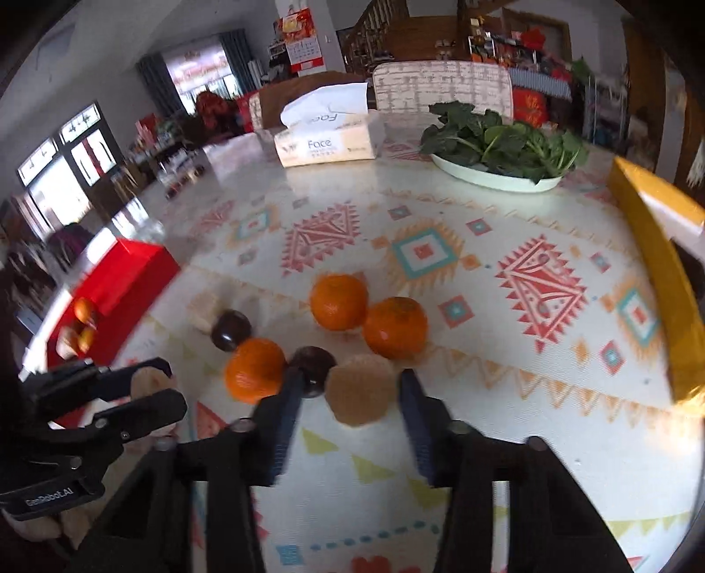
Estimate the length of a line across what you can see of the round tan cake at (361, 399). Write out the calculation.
Actual size ≈ 3.1 cm
Opposite edges: (361, 354), (361, 426)
Apparent size = 426 − 354 = 72 px
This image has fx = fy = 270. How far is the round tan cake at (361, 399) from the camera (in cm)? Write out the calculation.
Depth = focal length × actual size / apparent size = 270 × 3.1 / 72 = 11.6 cm
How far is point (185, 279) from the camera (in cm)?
24.1
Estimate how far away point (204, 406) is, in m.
0.147
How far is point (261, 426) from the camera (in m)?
0.075
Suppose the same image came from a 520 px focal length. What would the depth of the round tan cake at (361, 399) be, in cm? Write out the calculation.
Depth = focal length × actual size / apparent size = 520 × 3.1 / 72 = 22.4 cm
